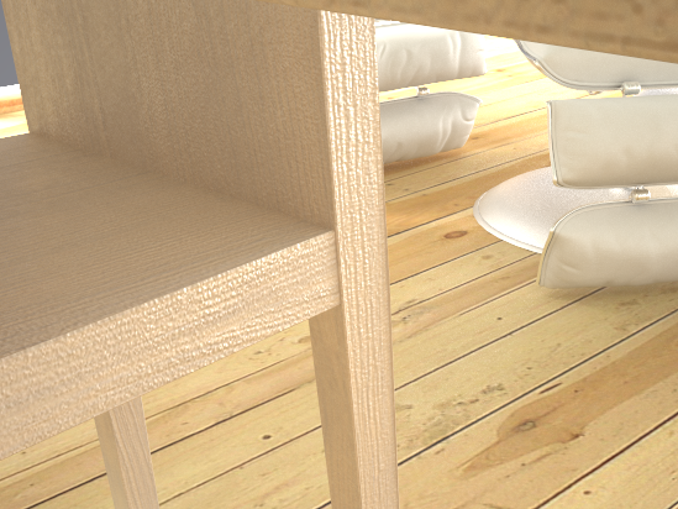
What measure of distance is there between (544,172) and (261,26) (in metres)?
1.54

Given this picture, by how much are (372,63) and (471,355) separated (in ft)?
2.95

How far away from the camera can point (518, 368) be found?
145 cm

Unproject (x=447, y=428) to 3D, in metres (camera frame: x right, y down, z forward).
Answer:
(0.13, 0.21, 1.30)

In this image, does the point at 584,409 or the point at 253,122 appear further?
the point at 584,409

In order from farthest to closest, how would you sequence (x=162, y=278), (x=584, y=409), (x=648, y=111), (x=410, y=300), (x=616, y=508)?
1. (x=410, y=300)
2. (x=648, y=111)
3. (x=584, y=409)
4. (x=616, y=508)
5. (x=162, y=278)

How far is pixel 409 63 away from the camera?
2174 millimetres

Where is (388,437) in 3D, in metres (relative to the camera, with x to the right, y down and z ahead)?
(0.03, 0.12, 0.74)

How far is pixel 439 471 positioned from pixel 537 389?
0.24 m

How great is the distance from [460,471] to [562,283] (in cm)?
52

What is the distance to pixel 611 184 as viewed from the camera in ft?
5.26

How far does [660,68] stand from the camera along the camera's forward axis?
5.40 feet

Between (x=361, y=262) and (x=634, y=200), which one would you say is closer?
(x=361, y=262)

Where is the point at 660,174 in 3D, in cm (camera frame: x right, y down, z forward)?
(46, -11, 158)

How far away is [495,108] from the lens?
9.31 feet

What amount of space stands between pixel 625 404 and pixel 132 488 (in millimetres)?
642

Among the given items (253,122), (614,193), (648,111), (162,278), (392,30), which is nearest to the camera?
(162,278)

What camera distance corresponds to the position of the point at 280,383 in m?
1.41

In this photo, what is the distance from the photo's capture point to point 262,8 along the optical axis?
0.63 meters

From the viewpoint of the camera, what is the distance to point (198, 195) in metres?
0.72

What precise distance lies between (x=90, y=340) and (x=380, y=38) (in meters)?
1.70

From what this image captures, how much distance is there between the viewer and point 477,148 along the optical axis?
2470 millimetres
